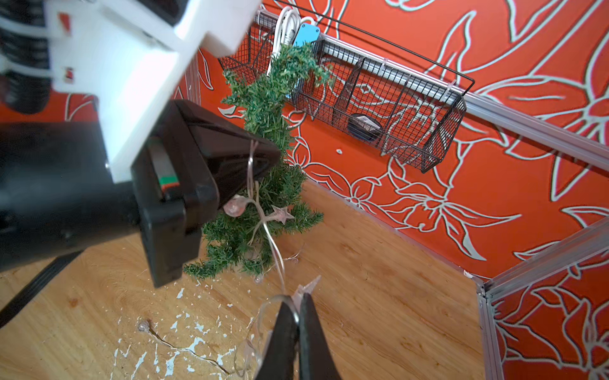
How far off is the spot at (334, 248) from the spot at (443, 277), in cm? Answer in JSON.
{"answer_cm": 33.0}
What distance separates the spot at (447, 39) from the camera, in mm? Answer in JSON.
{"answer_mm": 441}
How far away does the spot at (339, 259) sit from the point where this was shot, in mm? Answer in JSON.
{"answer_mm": 574}
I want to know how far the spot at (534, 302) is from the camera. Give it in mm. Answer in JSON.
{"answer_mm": 523}
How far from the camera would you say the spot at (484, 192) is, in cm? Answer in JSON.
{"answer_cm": 56.3}
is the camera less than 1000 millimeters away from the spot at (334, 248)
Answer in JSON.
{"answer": true}
